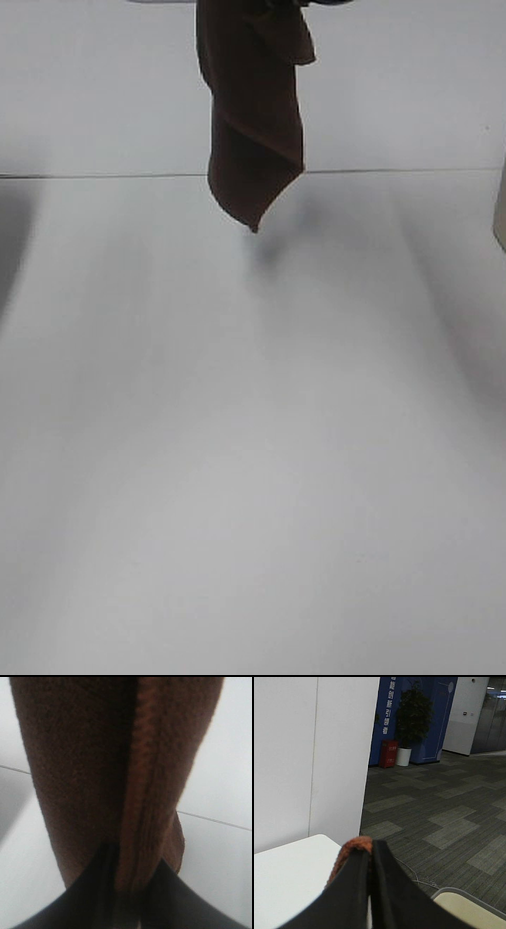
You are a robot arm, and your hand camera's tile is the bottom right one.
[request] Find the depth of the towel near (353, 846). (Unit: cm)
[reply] 10.9 centimeters.
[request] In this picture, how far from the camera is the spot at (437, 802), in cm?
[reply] 400.3 centimeters.
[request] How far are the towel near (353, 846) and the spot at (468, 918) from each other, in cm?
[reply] 63.8 centimeters.
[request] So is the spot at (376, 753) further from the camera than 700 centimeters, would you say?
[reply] No.
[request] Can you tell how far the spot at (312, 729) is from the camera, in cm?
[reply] 105.2 centimeters.
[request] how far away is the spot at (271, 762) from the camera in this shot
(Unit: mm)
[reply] 958 millimeters.
